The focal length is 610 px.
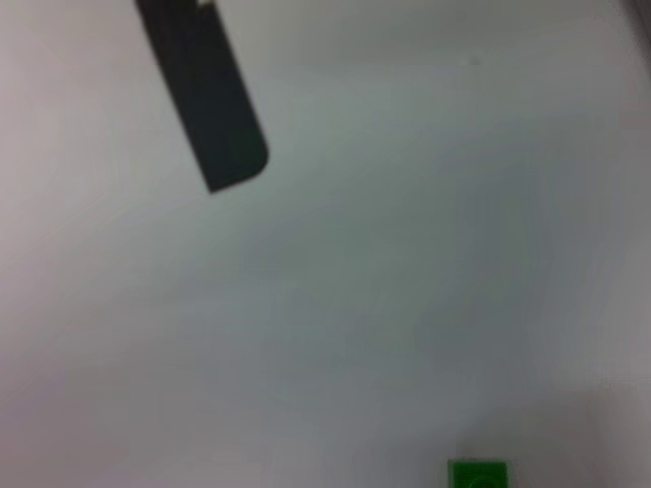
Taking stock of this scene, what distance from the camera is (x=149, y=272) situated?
0.23 m

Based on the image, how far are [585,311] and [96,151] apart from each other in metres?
0.19

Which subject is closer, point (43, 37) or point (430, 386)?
point (430, 386)

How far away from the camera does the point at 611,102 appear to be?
0.763 feet

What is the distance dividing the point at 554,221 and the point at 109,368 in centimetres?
16.8

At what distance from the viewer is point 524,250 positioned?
0.22m

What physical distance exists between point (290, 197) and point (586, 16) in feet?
0.44

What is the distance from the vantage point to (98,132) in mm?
241

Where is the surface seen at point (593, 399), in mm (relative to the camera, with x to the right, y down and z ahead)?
(89, 51, 211)

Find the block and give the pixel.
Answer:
(479, 474)

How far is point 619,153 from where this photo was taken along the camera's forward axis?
228mm

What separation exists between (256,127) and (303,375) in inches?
3.78

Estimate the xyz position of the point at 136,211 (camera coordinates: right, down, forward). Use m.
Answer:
(-0.073, -0.014, 0.233)

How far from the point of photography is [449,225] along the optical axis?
0.23 metres

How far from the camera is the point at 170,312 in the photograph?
8.80 inches

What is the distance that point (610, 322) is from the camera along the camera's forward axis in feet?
0.71
